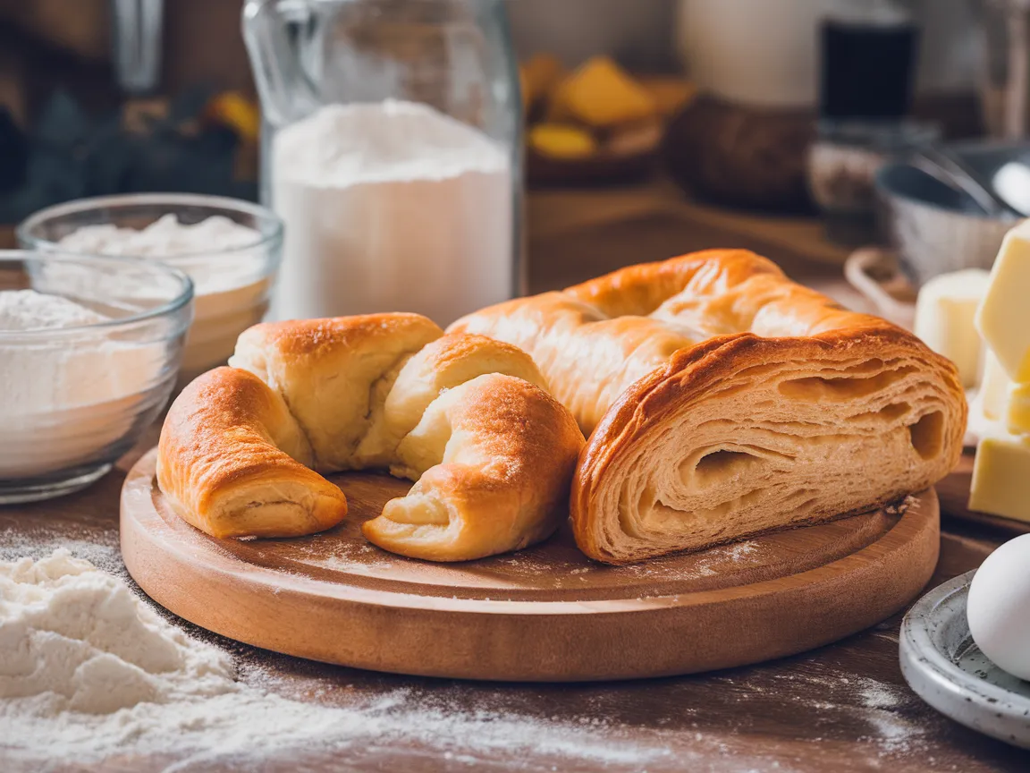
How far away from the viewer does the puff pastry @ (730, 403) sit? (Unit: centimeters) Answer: Approximately 69.4 cm.
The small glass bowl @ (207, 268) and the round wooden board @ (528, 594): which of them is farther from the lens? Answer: The small glass bowl.
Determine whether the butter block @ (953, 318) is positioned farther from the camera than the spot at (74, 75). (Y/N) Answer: N
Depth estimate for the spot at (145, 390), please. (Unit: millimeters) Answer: It's roughly 776 mm from the lens.
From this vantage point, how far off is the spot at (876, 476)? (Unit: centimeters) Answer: That's 72.7 cm.
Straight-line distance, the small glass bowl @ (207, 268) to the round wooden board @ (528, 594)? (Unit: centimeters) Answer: That's roughly 27.3 cm.
